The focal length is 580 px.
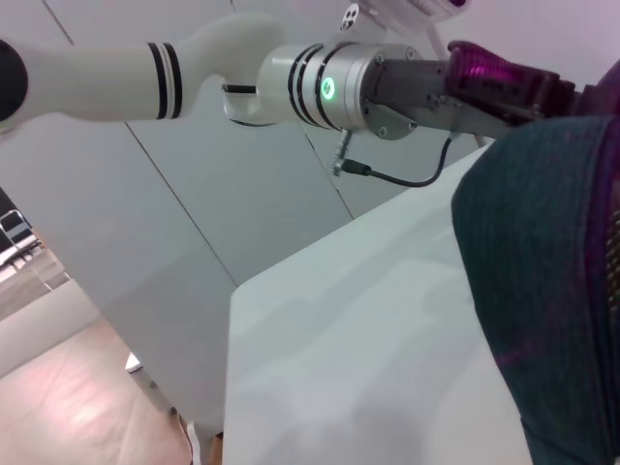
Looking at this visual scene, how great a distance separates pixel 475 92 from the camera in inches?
10.67

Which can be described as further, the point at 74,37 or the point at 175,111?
the point at 74,37

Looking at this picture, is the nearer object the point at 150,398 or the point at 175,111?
the point at 175,111

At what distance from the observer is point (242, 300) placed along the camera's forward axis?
2.186ft

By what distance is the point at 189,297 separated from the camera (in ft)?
5.14

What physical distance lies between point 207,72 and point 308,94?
0.11m

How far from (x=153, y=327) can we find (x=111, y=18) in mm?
797

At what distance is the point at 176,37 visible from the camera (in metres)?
1.45

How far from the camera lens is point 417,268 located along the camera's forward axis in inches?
21.03

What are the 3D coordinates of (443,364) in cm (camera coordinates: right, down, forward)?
(8.5, 8.7, 39.4)

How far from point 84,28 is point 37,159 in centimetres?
34.0

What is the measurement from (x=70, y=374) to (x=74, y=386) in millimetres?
174

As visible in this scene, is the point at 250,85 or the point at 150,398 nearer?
the point at 250,85

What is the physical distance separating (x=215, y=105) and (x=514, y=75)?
1.25 m

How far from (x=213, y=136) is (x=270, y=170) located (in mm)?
164

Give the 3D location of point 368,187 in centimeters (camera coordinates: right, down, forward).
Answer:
(13.3, -12.0, 149.0)

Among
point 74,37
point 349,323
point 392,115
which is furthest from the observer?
point 74,37

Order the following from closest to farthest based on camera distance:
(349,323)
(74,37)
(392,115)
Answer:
1. (392,115)
2. (349,323)
3. (74,37)

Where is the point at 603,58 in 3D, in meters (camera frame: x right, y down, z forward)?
(0.365, -0.224, 0.754)

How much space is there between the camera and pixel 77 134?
1.45 metres

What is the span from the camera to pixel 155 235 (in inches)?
59.68

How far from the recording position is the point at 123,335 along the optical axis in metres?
1.61

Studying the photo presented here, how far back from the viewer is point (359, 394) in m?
0.41
